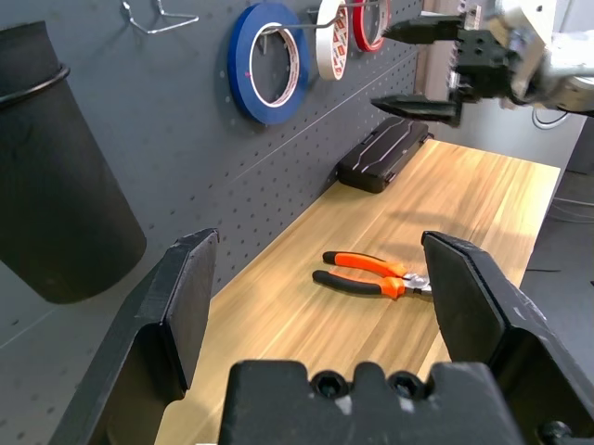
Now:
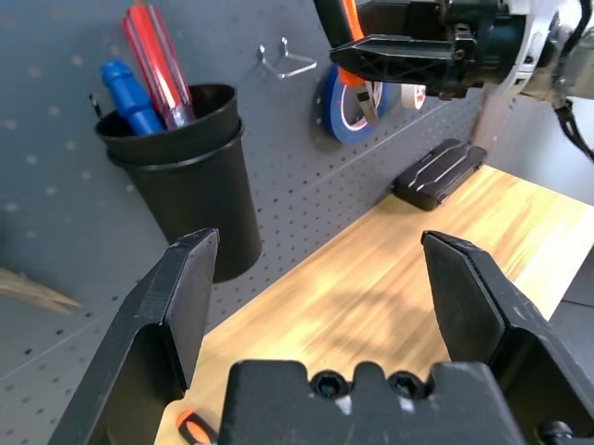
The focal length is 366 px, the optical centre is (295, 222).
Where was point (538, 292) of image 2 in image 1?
[504, 258]
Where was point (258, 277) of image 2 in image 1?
hidden
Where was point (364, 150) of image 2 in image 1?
[293, 133]
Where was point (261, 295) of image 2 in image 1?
hidden
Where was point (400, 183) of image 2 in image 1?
[343, 167]
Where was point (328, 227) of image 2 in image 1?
[268, 225]
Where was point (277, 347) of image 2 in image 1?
[221, 371]
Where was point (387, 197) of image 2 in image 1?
[332, 185]
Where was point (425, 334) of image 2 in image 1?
[388, 328]
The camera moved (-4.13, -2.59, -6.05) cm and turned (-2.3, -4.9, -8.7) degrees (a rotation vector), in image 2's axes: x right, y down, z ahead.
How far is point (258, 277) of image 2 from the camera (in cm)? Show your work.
Match in image 1: hidden, so can't triangulate
Estimated depth ~ 47.3 cm
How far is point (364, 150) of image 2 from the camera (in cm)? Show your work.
Match in image 1: (293, 133)
Lens distortion: small
Without the rotation = (293, 133) rotated by (2.3, 4.9, 8.7) degrees = (339, 120)
Disparity in y = 120 - 150 = -30 px
Pixels from centre = 120 - 222 = -102 px
Depth = (focal length * move down - pixels from centre * move ahead) / disparity = (366 * (-2.59) - (-102) * (-6.05)) / (-30) = (-947.94 - 617.1) / (-30) = -1565.04 / (-30) = 52.2 cm
